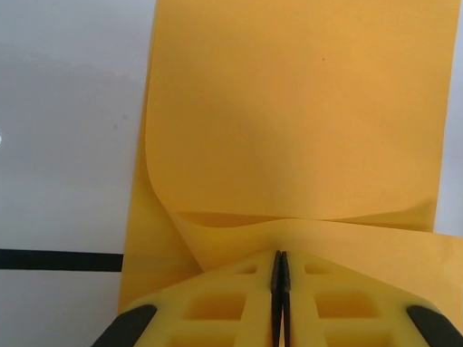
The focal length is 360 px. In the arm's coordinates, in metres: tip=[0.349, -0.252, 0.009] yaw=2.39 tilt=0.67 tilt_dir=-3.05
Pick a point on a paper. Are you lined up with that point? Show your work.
Paper: at (294, 115)
Going straight down, the gripper lands at: (277, 264)
Offset right in the picture ≈ 0.004 m
Offset up in the picture ≈ 0.039 m
Picture right, in the arm's axes = (cos(yaw), sin(yaw)) = (cos(2.39), sin(2.39)) = (-0.731, 0.683)
Picture up, in the arm's axes = (-sin(yaw), cos(yaw)) = (-0.683, -0.731)
Move = offset right × picture right + offset up × picture up = 0.004 × (-0.731, 0.683) + 0.039 × (-0.683, -0.731) = (-0.030, -0.026) m
New position = tip + move = (0.349, -0.252) + (-0.030, -0.026) = (0.319, -0.278) m
Distance to move = √((-0.030)² + (-0.026)²) = 0.040 m
Lined up (within 0.02 m)? 0.040 ≥ 0.02, so no
